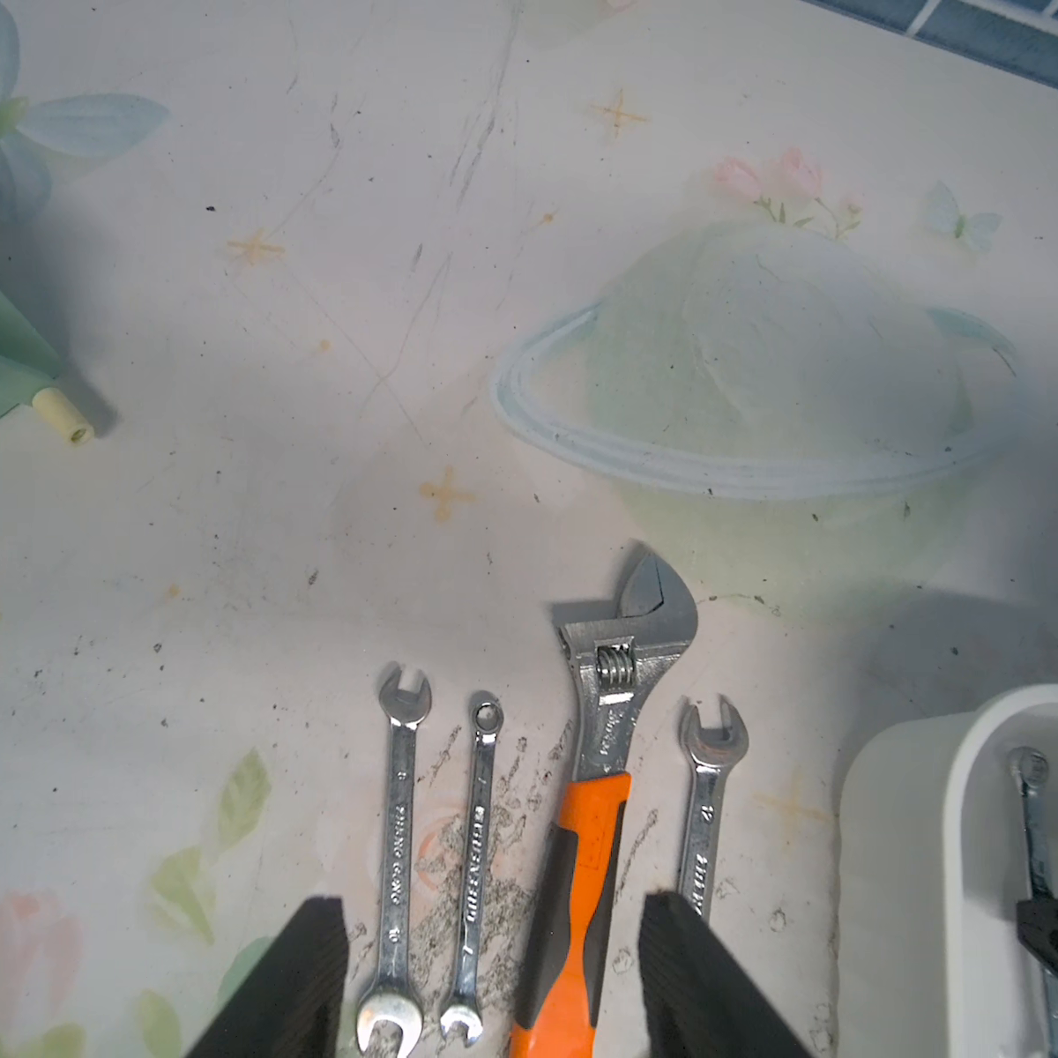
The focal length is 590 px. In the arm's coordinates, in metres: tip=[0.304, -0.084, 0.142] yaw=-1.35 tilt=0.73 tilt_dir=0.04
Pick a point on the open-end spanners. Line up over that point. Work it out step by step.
Open-end spanners: pixel (402, 825)
Going straight down, the gripper lands at: (436, 800)
Offset right in the picture ≈ -0.012 m
Offset up in the picture ≈ -0.009 m
Picture right, in the arm's axes = (cos(yaw), sin(yaw)) = (cos(-1.35), sin(-1.35)) = (0.219, -0.976)
Picture up, in the arm's axes = (-sin(yaw), cos(yaw)) = (0.976, 0.219)
Move = offset right × picture right + offset up × picture up = -0.012 × (0.219, -0.976) + (-0.009) × (0.976, 0.219) = (-0.011, 0.010) m
Goal = tip + move = (0.304, -0.084) + (-0.011, 0.010) = (0.293, -0.074) m
Length of the move = √((-0.011)² + 0.010²) = 0.015 m
Lined up to begin with (within 0.02 m)? 0.015 < 0.02, so yes
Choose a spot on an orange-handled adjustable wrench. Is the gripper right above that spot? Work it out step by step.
Orange-handled adjustable wrench: pixel (580, 879)
Going straight down, the gripper lands at: (436, 800)
Offset right in the picture ≈ 0.051 m
Offset up in the picture ≈ -0.025 m
Picture right, in the arm's axes = (cos(yaw), sin(yaw)) = (cos(-1.35), sin(-1.35)) = (0.219, -0.976)
Picture up, in the arm's axes = (-sin(yaw), cos(yaw)) = (0.976, 0.219)
Move = offset right × picture right + offset up × picture up = 0.051 × (0.219, -0.976) + (-0.025) × (0.976, 0.219) = (-0.013, -0.055) m
Goal = tip + move = (0.304, -0.084) + (-0.013, -0.055) = (0.291, -0.139) m
Length of the move = √((-0.013)² + (-0.055)²) = 0.057 m
Lined up (within 0.02 m)? 0.057 ≥ 0.02, so no
